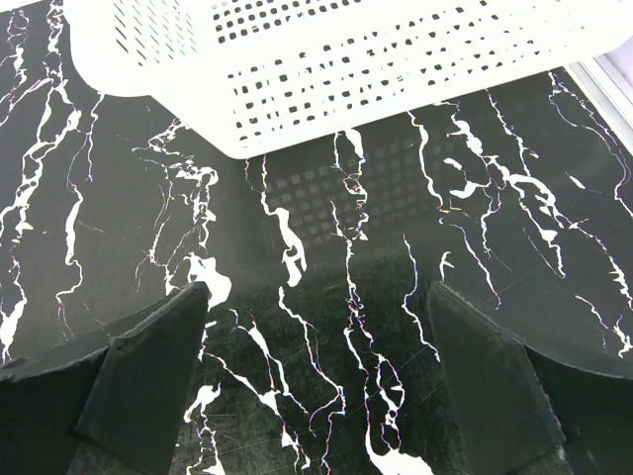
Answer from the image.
**Question:** What's the depth of the spot at pixel 239,126 in this frame? (Unit: cm)
**Answer:** 22.0

**Question:** closer to camera: the spot at pixel 85,210 or the spot at pixel 41,110?
**Answer:** spot at pixel 85,210

**Question:** Under 30 centimetres from the camera, the spot at pixel 412,215?
**Answer:** Yes

**Question:** Which of these two is further from the camera: the spot at pixel 535,284, the spot at pixel 63,362?
**Answer:** spot at pixel 535,284

**Question:** The spot at pixel 318,43 is how far from the camera? (Unit: cm)
**Answer:** 16.0

